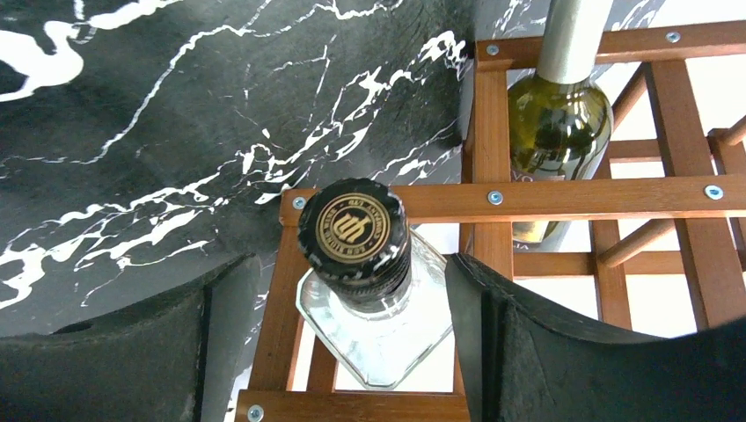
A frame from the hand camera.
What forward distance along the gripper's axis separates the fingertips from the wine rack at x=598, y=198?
about 4.5 cm
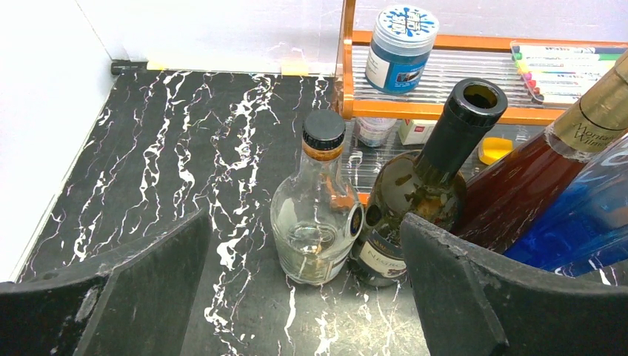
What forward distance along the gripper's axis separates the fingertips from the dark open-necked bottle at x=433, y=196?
about 6.1 cm
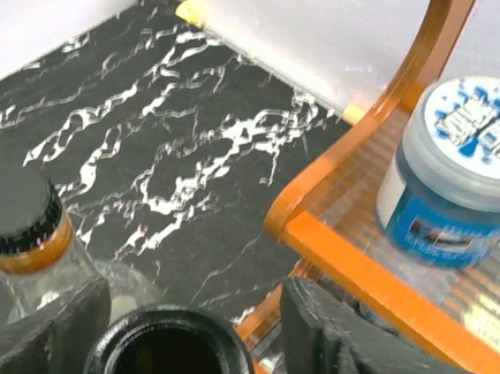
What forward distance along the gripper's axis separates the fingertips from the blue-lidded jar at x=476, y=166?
about 6.1 cm
